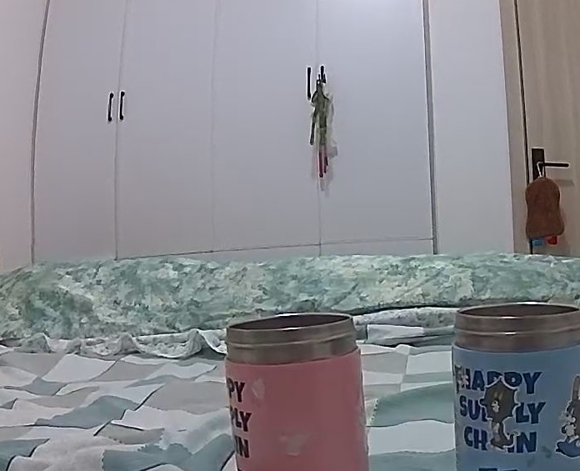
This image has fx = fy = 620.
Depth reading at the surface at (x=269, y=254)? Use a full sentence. Along the camera's viewing axis, the surface at (x=269, y=254) is 244.2 cm out.
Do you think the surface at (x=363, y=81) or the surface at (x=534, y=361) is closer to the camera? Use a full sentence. Of the surface at (x=363, y=81) and the surface at (x=534, y=361), the one in front from the camera's view is the surface at (x=534, y=361).
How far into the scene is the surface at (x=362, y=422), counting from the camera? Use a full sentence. Looking through the camera, the surface at (x=362, y=422) is about 36.4 cm away.
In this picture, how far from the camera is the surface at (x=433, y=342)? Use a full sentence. The camera sees the surface at (x=433, y=342) at a depth of 104.9 cm.
